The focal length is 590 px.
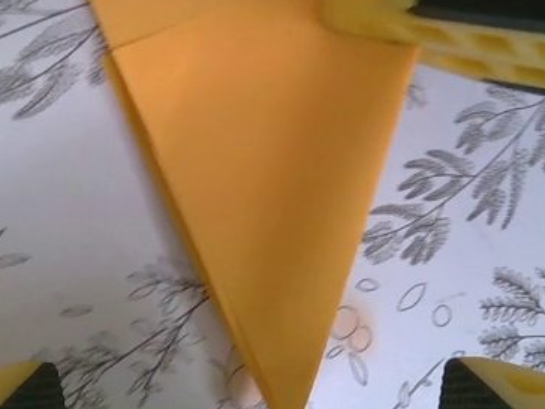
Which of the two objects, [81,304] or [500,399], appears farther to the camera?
[81,304]

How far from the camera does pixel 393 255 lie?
0.161 meters

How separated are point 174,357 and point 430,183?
3.45 inches

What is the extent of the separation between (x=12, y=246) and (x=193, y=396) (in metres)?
0.051

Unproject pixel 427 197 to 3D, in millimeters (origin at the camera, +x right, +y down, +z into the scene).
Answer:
(44, -2, 169)

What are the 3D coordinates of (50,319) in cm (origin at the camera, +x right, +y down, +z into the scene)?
(-4.6, 2.4, 11.9)

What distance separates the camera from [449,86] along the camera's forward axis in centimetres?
17.9

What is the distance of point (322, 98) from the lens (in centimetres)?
12.7

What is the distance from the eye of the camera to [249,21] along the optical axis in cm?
13.1

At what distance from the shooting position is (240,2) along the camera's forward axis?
0.130 meters

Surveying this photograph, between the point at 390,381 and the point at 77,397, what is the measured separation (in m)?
0.079

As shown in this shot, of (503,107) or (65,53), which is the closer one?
(65,53)

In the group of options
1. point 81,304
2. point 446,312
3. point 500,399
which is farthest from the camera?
point 446,312

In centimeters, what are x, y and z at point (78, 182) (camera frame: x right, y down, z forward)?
(-4.2, -0.5, 12.5)

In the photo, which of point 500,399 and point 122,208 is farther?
point 122,208

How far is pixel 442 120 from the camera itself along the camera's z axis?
17.6cm

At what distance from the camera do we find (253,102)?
12.8 centimetres

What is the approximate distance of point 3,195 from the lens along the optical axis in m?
0.118

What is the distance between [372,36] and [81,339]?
8.6 centimetres

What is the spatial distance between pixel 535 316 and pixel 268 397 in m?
0.097

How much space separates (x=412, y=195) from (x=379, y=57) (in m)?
0.052

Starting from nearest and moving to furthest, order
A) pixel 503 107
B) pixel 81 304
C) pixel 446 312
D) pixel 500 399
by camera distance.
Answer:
pixel 500 399, pixel 81 304, pixel 446 312, pixel 503 107

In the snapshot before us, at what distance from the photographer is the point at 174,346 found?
5.12 inches
